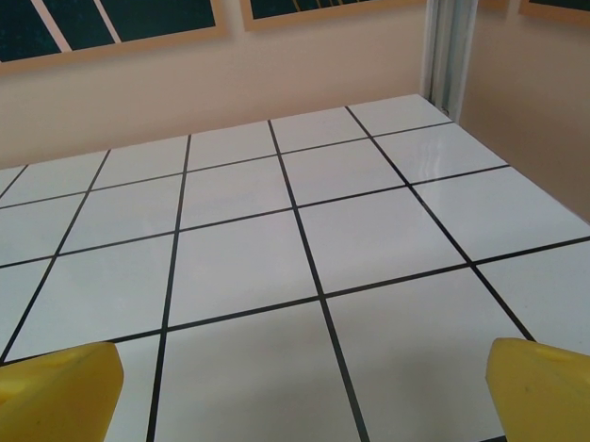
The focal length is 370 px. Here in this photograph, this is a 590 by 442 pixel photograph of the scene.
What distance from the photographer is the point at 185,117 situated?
1.531 ft

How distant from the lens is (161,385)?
0.653 ft

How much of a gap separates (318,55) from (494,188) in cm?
26.8

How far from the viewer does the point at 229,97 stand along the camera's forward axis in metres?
0.462

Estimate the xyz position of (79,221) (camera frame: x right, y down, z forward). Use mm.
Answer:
(-196, 1, 337)

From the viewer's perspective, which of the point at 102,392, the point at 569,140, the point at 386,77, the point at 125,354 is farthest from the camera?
the point at 386,77

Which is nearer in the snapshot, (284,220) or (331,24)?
(284,220)

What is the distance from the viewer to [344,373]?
0.192m

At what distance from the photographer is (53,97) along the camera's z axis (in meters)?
0.426

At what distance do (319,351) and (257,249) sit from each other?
0.322ft

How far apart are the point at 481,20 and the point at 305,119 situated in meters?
0.222

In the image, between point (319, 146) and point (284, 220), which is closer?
point (284, 220)

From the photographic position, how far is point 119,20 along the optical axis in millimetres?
396

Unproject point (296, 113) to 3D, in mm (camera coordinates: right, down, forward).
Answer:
(2, -141, 490)

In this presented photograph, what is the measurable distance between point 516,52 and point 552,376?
39.8cm

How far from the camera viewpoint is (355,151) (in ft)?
1.243

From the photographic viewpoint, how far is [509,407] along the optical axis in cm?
8.3

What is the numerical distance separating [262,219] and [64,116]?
0.306m

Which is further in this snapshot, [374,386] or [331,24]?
[331,24]

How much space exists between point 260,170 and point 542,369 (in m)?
0.320

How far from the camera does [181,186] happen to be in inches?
14.41

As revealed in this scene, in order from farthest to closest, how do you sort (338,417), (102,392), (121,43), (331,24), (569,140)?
(331,24)
(121,43)
(569,140)
(338,417)
(102,392)

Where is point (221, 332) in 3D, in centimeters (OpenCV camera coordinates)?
(-4.4, 6.7, 22.2)
